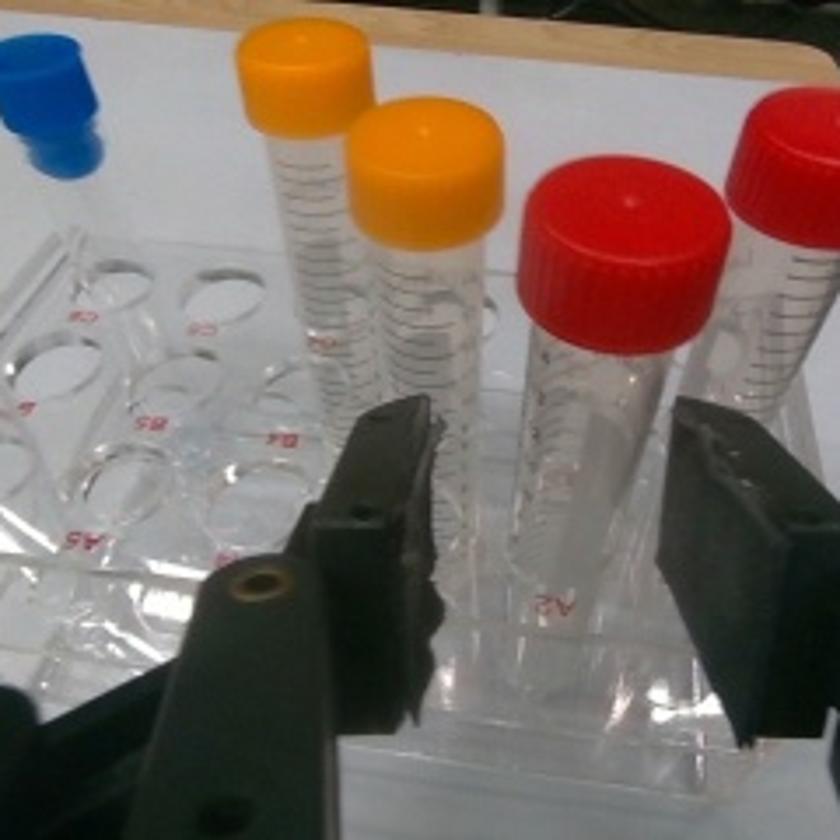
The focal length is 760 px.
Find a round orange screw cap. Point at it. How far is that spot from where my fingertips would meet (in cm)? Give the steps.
Where the fingertips would meet: pixel (534, 463), depth: about 11.2 cm
Round orange screw cap: pixel (428, 148), depth: about 9.4 cm
Ahead = object depth - fingertip depth = 9.4 - 11.2 = -1.8 cm
Right of the fingertips: about -1.5 cm
Down from the fingertips: about -4.0 cm
Distance = sqrt(ahead^2 + right^2 + down^2) = sqrt((-1.8)^2 + (-1.5)^2 + (-4.0)^2) = 4.6 cm
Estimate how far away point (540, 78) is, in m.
0.364
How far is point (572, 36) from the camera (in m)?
0.441
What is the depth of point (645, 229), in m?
0.076
